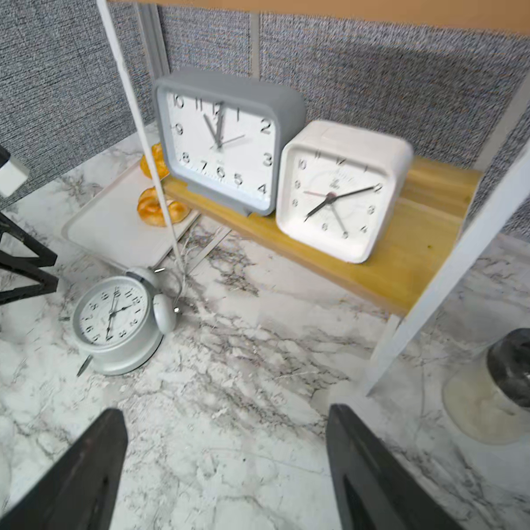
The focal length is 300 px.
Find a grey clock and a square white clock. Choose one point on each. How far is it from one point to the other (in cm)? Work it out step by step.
Grey clock: pixel (229, 120), depth ≈ 26.3 cm
Square white clock: pixel (344, 164), depth ≈ 21.7 cm
Difference across the image ≈ 9.7 cm
Depth difference = 26.3 - 21.7 = 4.6 cm
Distance = sqrt(difference across the image^2 + depth difference^2) = sqrt(9.7^2 + 4.6^2) = 10.7 cm
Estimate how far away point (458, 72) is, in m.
0.437
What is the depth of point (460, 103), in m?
0.455
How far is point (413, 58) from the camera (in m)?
0.463
